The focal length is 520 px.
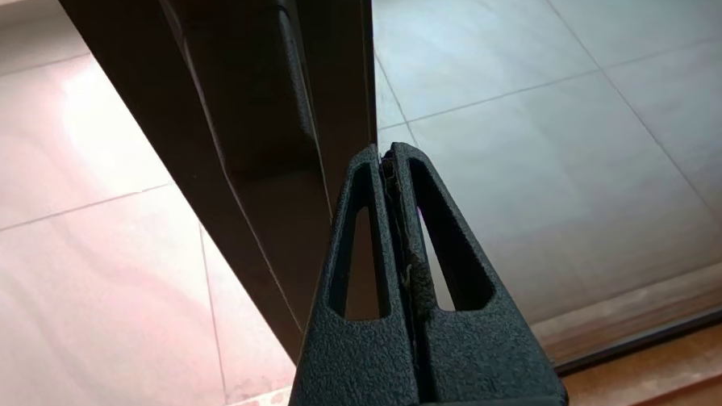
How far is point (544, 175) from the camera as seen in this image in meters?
1.305

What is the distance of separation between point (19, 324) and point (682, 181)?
163.0 centimetres

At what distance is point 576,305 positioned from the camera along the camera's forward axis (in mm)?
1168

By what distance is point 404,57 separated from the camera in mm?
1460

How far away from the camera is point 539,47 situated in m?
1.473

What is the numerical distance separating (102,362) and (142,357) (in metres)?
0.092

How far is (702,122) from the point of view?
4.475 ft

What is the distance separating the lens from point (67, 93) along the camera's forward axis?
1.455m

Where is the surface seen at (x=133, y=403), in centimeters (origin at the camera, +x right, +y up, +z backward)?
(-48.0, -42.2, -109.2)

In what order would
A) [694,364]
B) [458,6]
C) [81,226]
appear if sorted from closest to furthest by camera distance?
[694,364], [81,226], [458,6]

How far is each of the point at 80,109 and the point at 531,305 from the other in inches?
51.23

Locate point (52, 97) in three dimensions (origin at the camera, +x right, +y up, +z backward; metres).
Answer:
(-0.898, 0.307, -1.453)

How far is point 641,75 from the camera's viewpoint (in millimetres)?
1431

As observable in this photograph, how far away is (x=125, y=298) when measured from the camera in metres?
1.191

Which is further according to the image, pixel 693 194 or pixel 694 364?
pixel 693 194

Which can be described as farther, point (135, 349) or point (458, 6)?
point (458, 6)

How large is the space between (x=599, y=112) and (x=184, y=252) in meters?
1.134

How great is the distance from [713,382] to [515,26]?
1.021 m

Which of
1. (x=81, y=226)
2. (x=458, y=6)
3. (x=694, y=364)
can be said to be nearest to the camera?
(x=694, y=364)

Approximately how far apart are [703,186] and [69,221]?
5.218ft

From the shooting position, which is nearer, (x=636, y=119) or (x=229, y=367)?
(x=229, y=367)

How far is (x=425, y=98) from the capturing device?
1.397 metres

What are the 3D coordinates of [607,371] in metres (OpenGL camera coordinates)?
(0.491, -0.335, -1.049)
